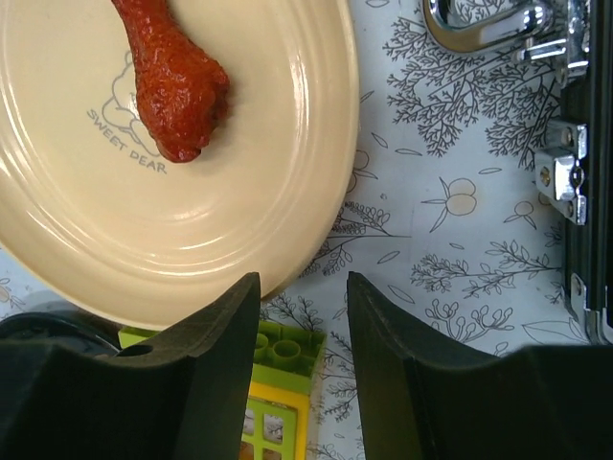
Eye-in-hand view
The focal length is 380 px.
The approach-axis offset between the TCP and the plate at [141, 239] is 0.037 meters.
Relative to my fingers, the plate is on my left.
